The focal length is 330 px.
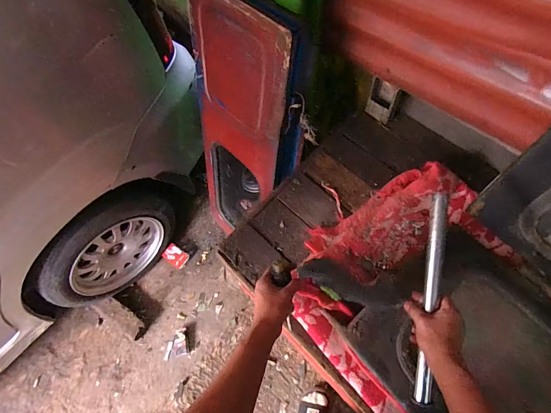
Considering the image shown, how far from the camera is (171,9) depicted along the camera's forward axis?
5.598ft

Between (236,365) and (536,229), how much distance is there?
0.587 metres

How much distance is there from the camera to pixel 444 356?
1.498 ft

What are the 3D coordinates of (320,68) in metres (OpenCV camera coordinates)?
(0.134, -0.409, 0.970)

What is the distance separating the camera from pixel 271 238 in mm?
795

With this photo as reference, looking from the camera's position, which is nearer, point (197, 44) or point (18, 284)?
point (197, 44)

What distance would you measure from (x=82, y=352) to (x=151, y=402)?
1.275 ft

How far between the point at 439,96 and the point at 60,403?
1.754 m

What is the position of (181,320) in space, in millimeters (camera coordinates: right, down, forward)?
(-417, 503, 1453)

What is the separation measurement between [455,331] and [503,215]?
297 mm

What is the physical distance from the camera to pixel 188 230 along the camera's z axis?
5.347ft

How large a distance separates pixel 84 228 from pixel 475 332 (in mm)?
1142

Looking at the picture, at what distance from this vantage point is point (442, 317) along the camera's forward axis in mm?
497

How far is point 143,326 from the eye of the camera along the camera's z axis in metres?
1.437

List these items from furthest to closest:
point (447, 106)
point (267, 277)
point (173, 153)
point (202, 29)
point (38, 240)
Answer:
point (173, 153) > point (38, 240) > point (202, 29) > point (447, 106) > point (267, 277)

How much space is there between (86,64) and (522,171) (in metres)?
1.086

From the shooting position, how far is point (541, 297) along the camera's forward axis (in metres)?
0.622

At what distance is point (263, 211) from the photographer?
83.3 centimetres

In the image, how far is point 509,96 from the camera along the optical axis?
599 millimetres

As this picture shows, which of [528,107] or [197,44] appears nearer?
[528,107]

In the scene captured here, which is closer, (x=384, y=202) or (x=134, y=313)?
(x=384, y=202)

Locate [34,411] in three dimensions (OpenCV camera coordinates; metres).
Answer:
(-0.987, 0.842, 1.353)

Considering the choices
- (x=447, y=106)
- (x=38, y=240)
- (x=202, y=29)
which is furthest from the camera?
(x=38, y=240)
